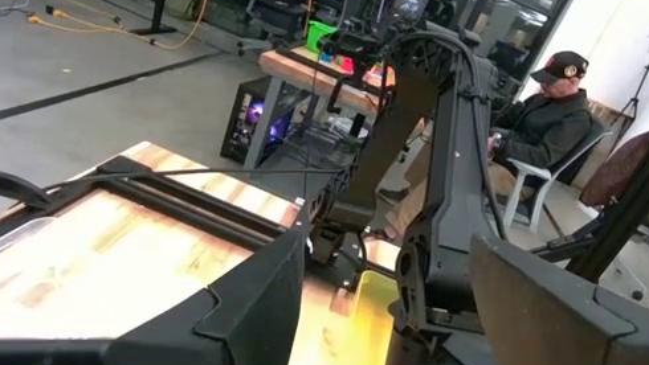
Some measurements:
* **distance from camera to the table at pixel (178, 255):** 62 centimetres
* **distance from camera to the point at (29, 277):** 51 centimetres
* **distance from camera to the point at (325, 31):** 207 centimetres
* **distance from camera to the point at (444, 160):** 36 centimetres
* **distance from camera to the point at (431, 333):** 30 centimetres
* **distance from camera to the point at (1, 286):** 49 centimetres
